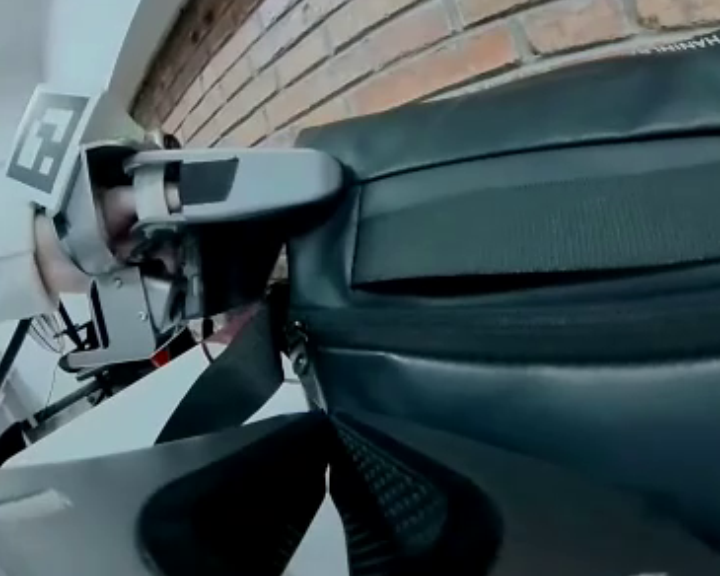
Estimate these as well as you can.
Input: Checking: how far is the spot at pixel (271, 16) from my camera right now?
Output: about 0.374 m
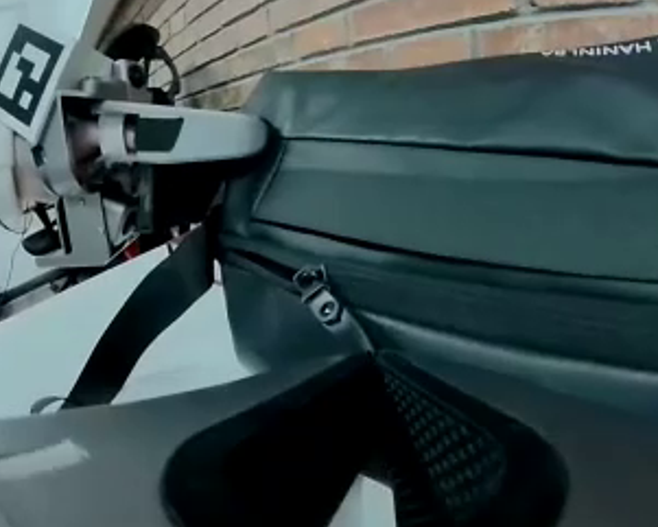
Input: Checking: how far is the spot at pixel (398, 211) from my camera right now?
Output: about 0.126 m
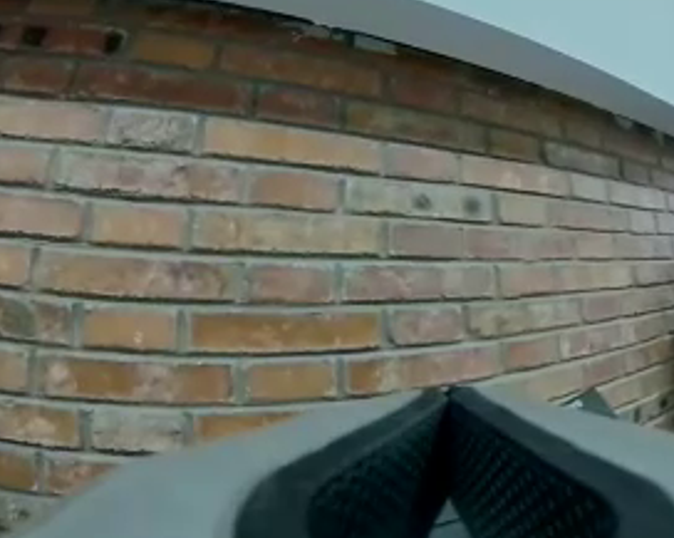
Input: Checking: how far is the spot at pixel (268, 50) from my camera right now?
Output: about 0.476 m
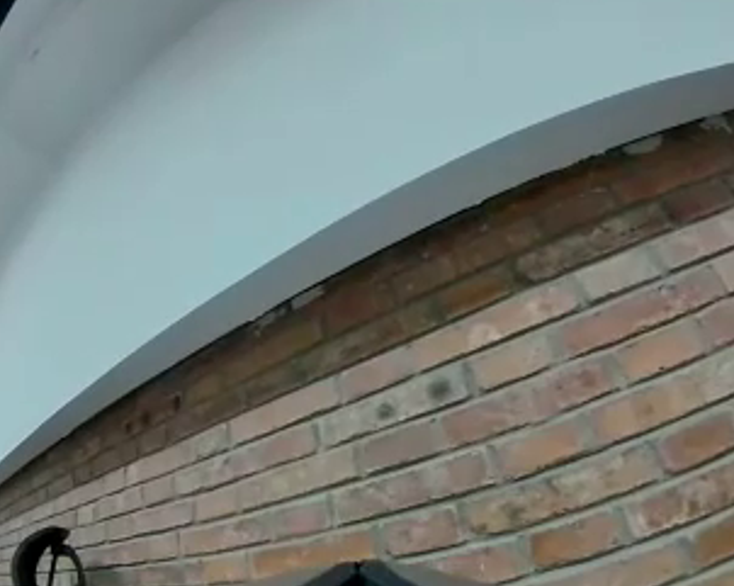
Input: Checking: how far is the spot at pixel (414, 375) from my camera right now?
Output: about 0.501 m
